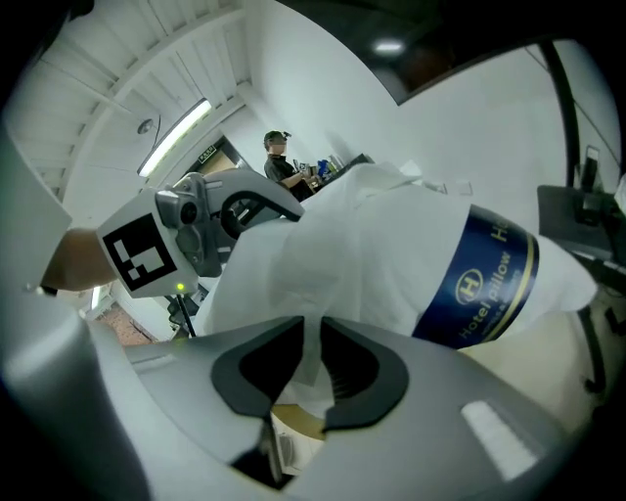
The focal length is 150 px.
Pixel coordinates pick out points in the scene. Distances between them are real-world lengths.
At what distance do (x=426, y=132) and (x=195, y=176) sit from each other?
3.622 feet

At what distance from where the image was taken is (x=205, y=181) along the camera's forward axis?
109 millimetres

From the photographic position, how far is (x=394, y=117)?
2.290ft

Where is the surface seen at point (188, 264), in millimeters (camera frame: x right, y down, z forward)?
(-119, 18, 115)

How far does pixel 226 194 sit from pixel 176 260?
0.074m

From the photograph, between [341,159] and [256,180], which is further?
[341,159]

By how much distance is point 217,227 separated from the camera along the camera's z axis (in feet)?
0.414

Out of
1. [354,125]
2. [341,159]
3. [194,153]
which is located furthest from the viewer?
[194,153]

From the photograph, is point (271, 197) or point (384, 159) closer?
point (271, 197)

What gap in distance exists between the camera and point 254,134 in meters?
2.019

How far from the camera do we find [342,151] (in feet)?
4.659

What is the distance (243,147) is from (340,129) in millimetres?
1763

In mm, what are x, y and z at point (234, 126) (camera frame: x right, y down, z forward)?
(-1338, -2007, 1889)

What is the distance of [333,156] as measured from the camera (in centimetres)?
161.0

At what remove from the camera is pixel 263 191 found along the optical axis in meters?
0.127

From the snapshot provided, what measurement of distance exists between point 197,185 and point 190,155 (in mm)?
3059

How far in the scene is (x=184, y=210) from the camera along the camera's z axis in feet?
0.315
